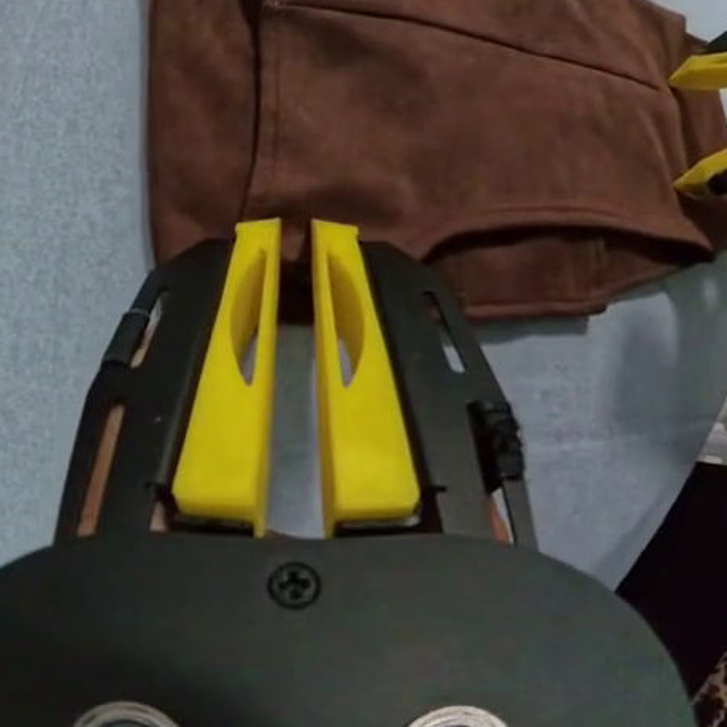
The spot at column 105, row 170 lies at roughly 20.4 centimetres from the camera.
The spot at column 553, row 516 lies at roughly 32.5 centimetres from the camera.
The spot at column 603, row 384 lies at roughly 33.3 centimetres from the camera.
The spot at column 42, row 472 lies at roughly 20.7 centimetres from the camera.
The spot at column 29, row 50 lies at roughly 17.5 centimetres from the camera.
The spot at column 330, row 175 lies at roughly 22.7 centimetres from the camera.
